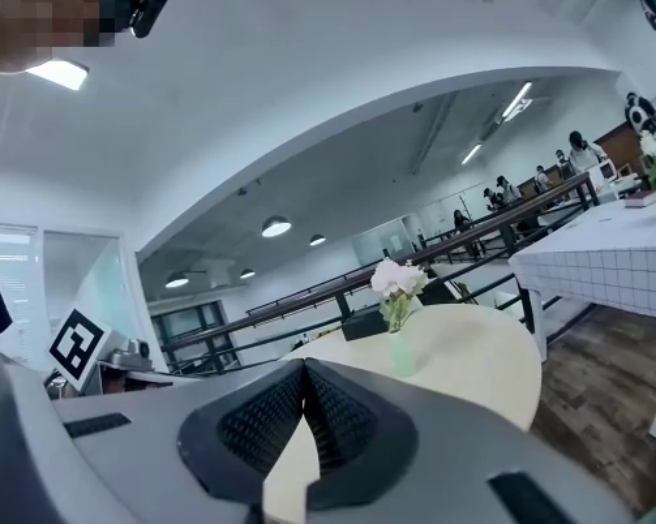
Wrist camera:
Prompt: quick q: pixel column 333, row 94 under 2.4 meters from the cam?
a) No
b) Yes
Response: b

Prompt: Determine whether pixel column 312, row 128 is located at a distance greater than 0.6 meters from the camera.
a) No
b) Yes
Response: b

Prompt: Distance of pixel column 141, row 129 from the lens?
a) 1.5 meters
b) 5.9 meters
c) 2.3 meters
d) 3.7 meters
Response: a

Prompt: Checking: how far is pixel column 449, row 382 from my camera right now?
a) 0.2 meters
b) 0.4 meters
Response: b

